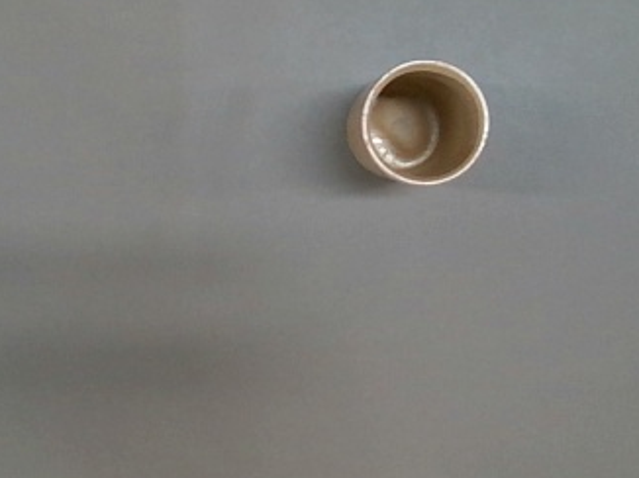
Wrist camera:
Estimate the distance that separates point (334, 357) and point (428, 55).
A: 10.2 inches
B: 20.5 inches
A

What distance is point (581, 359) from the camera at?
A: 114.4 inches
B: 25.5 inches
C: 54.0 inches
D: 242.4 inches
B

Camera-to-point (428, 55) range?
A: 24.1 inches
B: 13.0 inches
A

